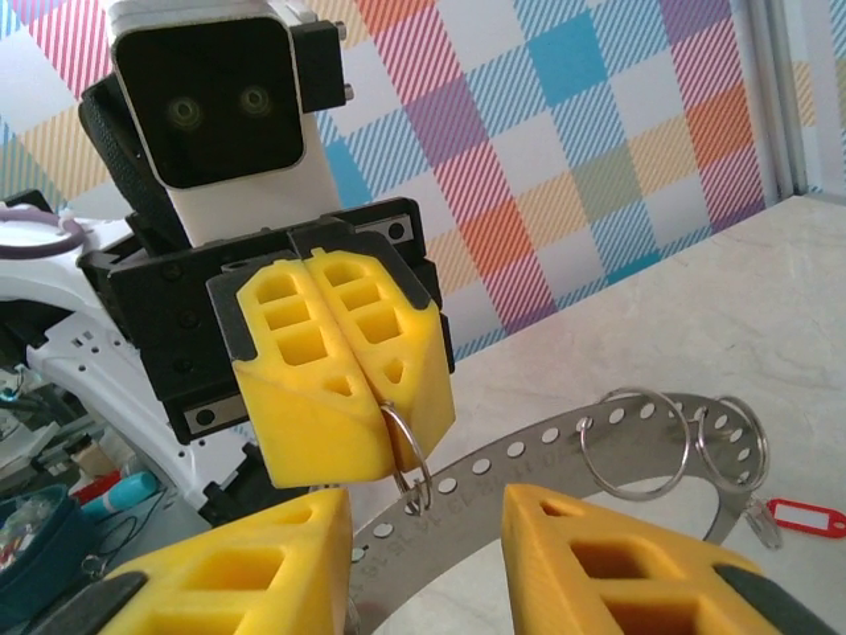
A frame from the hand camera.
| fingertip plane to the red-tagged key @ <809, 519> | 7.5 inches |
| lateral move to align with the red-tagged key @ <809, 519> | right: 10.6 inches |
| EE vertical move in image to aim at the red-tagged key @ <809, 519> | down |
